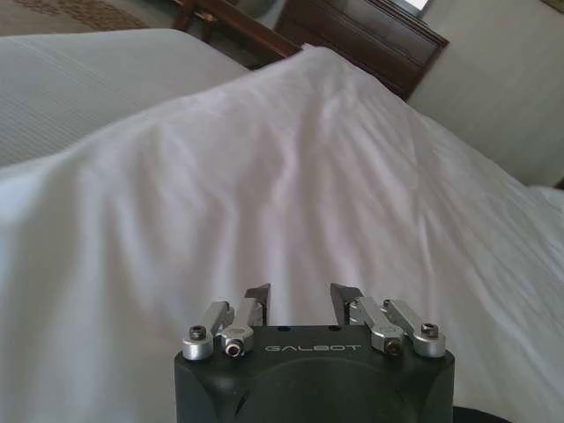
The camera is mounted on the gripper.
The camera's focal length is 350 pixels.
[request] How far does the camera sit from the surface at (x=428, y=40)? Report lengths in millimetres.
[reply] It's roughly 2374 millimetres from the lens.
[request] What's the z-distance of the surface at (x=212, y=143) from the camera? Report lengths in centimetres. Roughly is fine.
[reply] Approximately 41 centimetres.
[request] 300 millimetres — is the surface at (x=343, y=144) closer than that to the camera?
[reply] no
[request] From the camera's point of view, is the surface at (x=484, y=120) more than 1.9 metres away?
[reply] yes
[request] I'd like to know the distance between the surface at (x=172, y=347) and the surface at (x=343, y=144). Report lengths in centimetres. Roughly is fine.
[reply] It's about 49 centimetres.
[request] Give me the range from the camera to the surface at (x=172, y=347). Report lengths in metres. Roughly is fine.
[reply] The depth is 0.20 metres.
